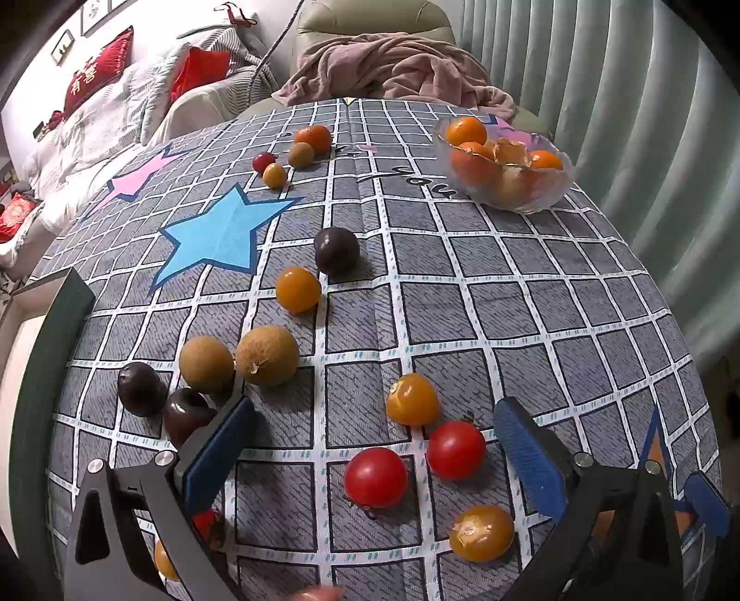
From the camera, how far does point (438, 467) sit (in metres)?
0.088

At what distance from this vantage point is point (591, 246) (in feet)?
0.592

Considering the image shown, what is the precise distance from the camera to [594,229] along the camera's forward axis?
0.193 metres

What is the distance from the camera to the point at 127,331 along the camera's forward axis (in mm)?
132

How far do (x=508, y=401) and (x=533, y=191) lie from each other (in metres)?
0.159

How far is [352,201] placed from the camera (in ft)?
0.658

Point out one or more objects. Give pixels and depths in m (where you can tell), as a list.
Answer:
- ribbed glass bowl (506, 170)
- checked cloth-covered table (462, 287): 0.152 m
- pink blanket (393, 69)

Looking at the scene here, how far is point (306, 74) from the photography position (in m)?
0.584

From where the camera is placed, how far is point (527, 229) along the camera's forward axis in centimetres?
18.7

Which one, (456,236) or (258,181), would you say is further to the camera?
(258,181)

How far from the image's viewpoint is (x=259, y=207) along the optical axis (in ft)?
0.659

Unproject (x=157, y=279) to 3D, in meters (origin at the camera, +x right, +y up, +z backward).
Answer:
(-0.151, 0.026, -0.157)

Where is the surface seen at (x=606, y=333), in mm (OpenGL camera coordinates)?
(144, -10, -133)

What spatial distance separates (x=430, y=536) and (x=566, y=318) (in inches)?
5.29

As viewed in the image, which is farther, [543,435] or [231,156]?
[231,156]

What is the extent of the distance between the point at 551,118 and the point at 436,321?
0.946 meters

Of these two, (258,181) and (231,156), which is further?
(231,156)

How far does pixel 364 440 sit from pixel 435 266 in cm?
10.2
